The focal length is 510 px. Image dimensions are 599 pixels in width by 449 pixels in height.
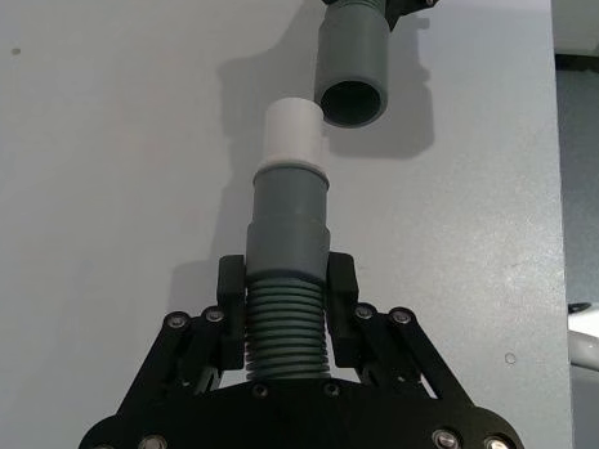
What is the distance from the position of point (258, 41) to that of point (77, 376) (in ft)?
0.659

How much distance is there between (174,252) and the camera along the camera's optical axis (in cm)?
23.2

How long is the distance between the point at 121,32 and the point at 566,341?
0.281m

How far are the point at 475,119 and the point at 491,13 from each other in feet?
0.259

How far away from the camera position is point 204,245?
0.234 metres

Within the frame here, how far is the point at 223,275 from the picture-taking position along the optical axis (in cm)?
15.4

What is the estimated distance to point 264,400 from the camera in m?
0.110

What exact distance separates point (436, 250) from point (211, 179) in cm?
11.2

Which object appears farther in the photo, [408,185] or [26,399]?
[408,185]

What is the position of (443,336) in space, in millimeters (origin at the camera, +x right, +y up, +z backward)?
(59, -46, -215)

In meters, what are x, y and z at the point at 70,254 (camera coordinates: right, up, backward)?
(-0.106, -0.014, -0.228)

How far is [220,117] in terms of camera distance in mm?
268

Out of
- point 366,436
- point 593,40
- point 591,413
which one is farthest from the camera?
point 593,40

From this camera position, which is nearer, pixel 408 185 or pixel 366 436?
pixel 366 436

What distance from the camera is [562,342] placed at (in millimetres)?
208

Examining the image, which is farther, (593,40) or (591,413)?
(593,40)

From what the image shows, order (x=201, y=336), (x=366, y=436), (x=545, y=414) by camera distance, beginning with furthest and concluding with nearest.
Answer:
(x=545, y=414) > (x=201, y=336) > (x=366, y=436)

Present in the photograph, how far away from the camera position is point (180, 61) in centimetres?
28.5

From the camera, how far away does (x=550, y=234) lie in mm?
235

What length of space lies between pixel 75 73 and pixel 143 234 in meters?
0.114

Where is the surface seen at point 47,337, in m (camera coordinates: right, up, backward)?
(-0.107, -0.048, -0.210)

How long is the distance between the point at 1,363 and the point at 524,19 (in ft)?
1.063

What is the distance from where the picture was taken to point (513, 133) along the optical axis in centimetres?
26.4
